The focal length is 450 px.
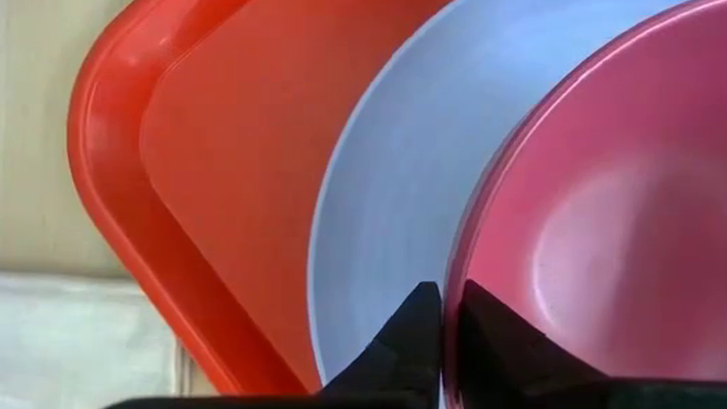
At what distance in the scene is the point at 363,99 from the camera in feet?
0.551

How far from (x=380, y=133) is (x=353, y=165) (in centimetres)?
1.6

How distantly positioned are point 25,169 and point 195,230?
0.323 feet

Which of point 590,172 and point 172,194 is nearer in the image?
point 590,172

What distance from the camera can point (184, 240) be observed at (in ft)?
0.706

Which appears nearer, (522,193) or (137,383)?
(522,193)

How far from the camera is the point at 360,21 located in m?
0.209

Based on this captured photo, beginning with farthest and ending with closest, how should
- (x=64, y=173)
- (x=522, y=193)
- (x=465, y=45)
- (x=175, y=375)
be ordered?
(x=64, y=173) > (x=175, y=375) > (x=465, y=45) > (x=522, y=193)

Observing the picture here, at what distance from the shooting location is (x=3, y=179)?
0.241 metres

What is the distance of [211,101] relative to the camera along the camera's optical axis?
21.9cm

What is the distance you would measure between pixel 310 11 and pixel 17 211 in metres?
0.178

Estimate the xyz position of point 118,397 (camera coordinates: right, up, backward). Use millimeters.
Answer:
(-113, -89, -212)

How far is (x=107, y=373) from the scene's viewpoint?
214 mm

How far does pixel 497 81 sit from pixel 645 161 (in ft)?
0.260

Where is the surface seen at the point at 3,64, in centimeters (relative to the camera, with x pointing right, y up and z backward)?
(-18.3, 7.1, -24.5)

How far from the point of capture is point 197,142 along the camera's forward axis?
21.9 cm

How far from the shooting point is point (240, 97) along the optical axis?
8.53 inches

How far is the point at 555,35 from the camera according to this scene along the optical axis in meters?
0.176

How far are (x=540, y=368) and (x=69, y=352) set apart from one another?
0.232m

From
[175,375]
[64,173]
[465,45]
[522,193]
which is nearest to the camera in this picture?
[522,193]

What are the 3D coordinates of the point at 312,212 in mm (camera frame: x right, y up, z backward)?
(-23, -4, -207)

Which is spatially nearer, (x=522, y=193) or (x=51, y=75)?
(x=522, y=193)

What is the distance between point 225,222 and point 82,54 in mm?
115
